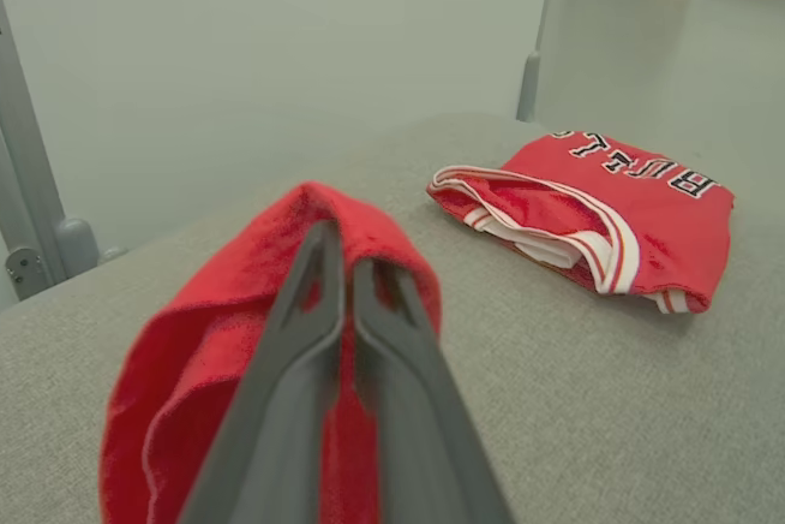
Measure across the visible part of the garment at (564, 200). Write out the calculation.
Real size ≈ 17.0 cm
Edges: (468, 166), (726, 258)
Size in the image = √((726 - 468)² + (258 - 166)²) = 274 px
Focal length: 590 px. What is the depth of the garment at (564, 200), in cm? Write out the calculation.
Depth = focal length × real size / size in the image = 590 × 17.0 / 274 = 36.6 cm
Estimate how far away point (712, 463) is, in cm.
27.7
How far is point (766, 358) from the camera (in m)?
0.33
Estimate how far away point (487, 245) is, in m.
0.40
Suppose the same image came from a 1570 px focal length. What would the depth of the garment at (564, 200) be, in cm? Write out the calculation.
Depth = focal length × real size / size in the image = 1570 × 17.0 / 274 = 97.4 cm
